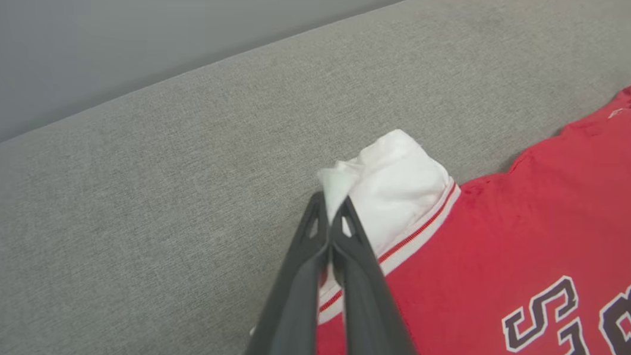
What's the z-distance of the surface at column 154, row 255 from the camera?
(1) 8.4 cm (2) 17.5 cm (3) 36.6 cm (4) 76.5 cm
Answer:
2
Check whether the distance from the camera to the surface at column 617, row 62 exceeds 50 cm.
(1) No (2) Yes
Answer:
1
How far away from the viewer does the surface at column 223, row 121 sit?
(1) 4.1 cm (2) 12.5 cm (3) 7.2 cm (4) 21.8 cm
Answer:
4
need distance the surface at column 264, row 164 to the surface at column 284, row 77
(1) 16.5 cm (2) 2.1 cm (3) 8.3 cm (4) 4.2 cm
Answer:
3
Tell me the distance between the camera and the surface at column 284, row 77.
(1) 14.9 cm (2) 9.2 cm (3) 24.1 cm (4) 39.1 cm
Answer:
3
Can you measure the surface at column 154, row 255 to the surface at column 617, row 62?
(1) 47.2 cm (2) 23.2 cm
Answer:
1
Which is the far one, the surface at column 179, row 279 or the surface at column 564, row 105?
(1) the surface at column 179, row 279 (2) the surface at column 564, row 105
Answer:
2
